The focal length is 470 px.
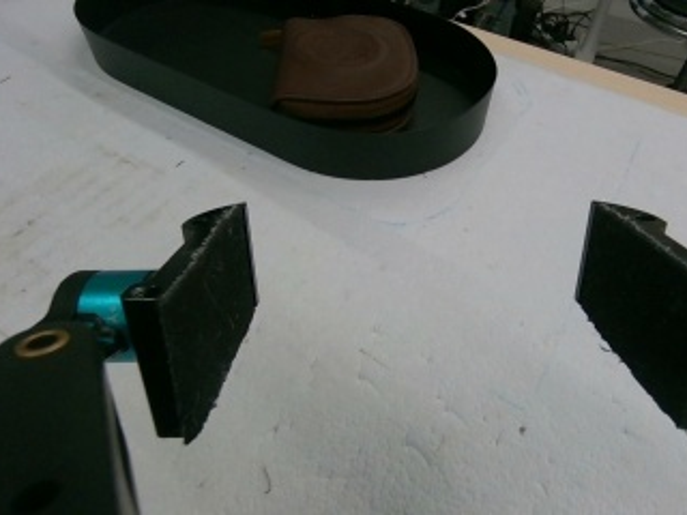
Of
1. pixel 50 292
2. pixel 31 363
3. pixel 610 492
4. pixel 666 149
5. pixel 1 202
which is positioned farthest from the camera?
pixel 666 149

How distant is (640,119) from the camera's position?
0.286m

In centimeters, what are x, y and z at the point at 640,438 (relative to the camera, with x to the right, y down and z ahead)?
(10.3, 6.3, 15.3)

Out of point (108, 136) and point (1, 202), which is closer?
point (1, 202)

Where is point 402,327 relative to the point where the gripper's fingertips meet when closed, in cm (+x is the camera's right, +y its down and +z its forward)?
(0.6, 1.9, 7.4)

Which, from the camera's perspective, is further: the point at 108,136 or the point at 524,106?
the point at 524,106

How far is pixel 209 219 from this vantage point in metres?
0.101

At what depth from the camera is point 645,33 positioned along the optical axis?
5.725 ft

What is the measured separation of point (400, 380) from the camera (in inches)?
6.69

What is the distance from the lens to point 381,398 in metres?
0.166

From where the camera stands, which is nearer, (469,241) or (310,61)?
(469,241)

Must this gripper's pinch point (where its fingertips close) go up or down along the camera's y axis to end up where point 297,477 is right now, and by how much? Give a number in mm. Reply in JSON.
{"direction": "down", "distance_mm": 61}

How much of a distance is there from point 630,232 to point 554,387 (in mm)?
98

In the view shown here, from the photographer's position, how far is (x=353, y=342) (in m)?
0.181

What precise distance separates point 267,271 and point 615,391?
146mm

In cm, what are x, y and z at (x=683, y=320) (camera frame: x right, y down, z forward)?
(5.7, 1.1, 7.4)

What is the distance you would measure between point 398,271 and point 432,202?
49 mm

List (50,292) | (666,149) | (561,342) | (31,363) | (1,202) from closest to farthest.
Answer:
(31,363) → (561,342) → (50,292) → (1,202) → (666,149)

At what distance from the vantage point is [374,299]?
195 mm

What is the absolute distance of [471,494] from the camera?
0.471 ft

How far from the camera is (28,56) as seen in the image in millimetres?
335

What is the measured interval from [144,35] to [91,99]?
0.084 metres

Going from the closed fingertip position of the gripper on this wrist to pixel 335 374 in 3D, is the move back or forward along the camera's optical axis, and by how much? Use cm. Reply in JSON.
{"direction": "forward", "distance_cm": 6.1}

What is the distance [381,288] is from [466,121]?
0.352 feet

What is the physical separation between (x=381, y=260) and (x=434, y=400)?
0.068 m

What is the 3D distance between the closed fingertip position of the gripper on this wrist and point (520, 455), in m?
0.082

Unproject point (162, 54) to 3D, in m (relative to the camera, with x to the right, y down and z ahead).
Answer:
(-0.125, -0.141, 0.333)
